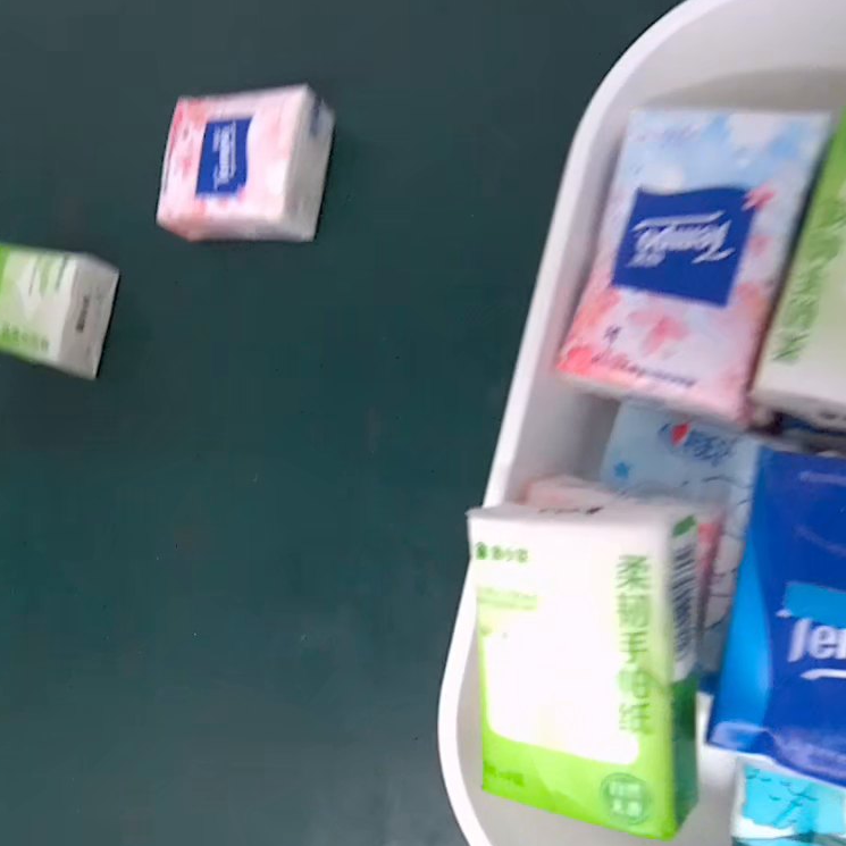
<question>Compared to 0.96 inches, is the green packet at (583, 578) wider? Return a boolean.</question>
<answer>true</answer>
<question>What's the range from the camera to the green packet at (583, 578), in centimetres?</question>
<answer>Around 18.6 centimetres.</answer>
